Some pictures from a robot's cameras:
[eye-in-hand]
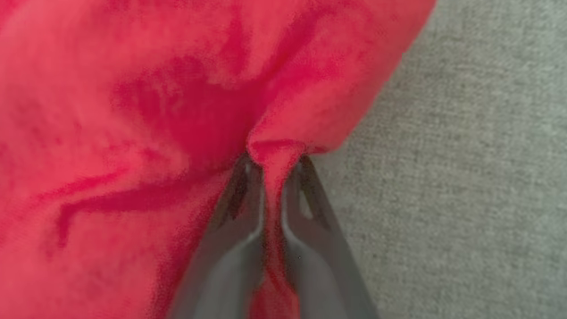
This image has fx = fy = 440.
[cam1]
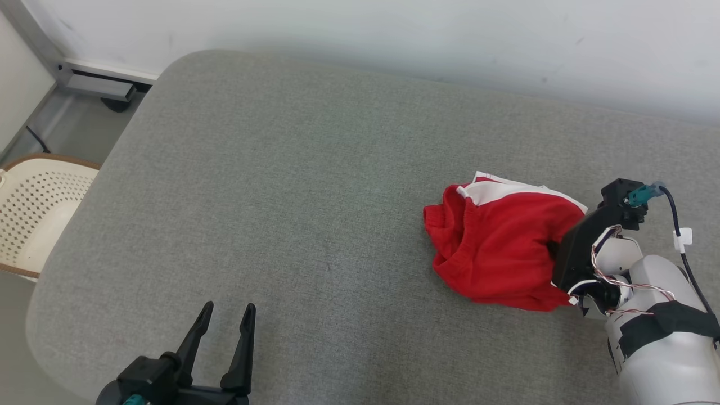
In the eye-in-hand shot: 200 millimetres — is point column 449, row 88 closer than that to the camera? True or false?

true

